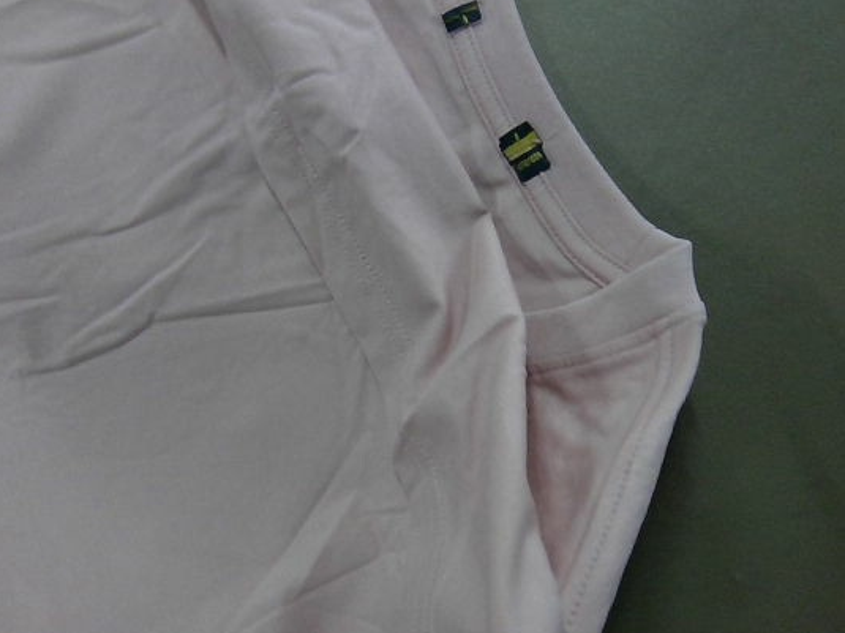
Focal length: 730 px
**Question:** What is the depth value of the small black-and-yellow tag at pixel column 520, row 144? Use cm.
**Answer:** The camera is separated from the small black-and-yellow tag at pixel column 520, row 144 by 23.9 centimetres.

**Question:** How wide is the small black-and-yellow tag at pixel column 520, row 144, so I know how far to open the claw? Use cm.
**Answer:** The real width of the small black-and-yellow tag at pixel column 520, row 144 is roughly 1.2 centimetres.

